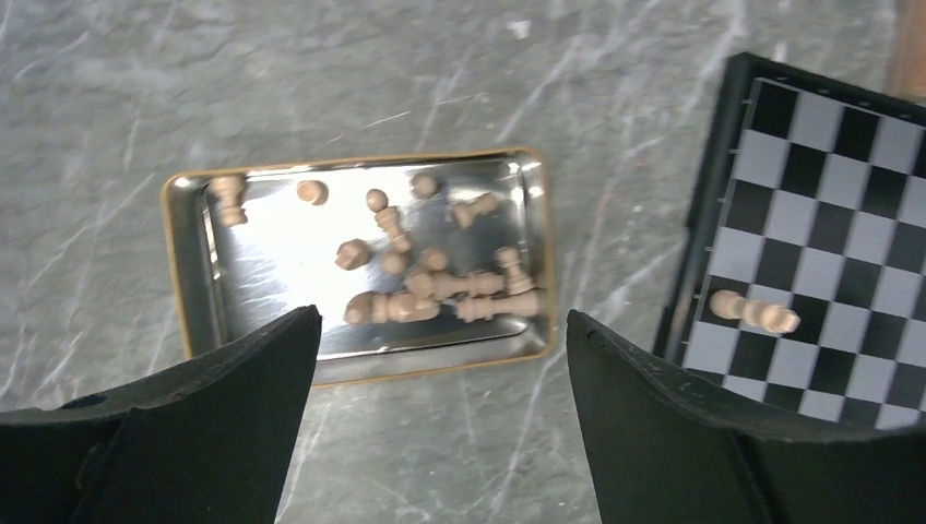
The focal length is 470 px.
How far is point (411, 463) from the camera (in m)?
0.31
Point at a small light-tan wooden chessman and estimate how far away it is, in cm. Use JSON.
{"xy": [767, 316], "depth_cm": 26.2}
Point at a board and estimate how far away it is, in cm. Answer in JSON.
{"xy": [808, 212], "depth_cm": 30.8}
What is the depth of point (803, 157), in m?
0.30
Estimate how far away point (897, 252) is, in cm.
32.1
